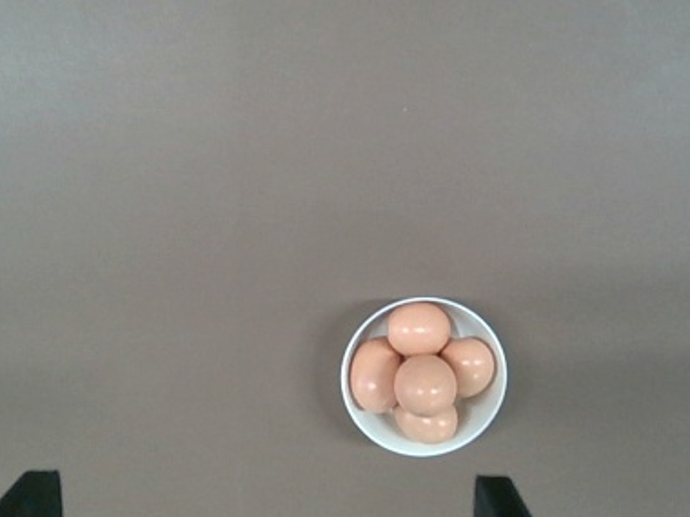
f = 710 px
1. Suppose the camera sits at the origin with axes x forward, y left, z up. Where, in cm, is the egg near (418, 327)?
(49.6, -6.9, -6.5)
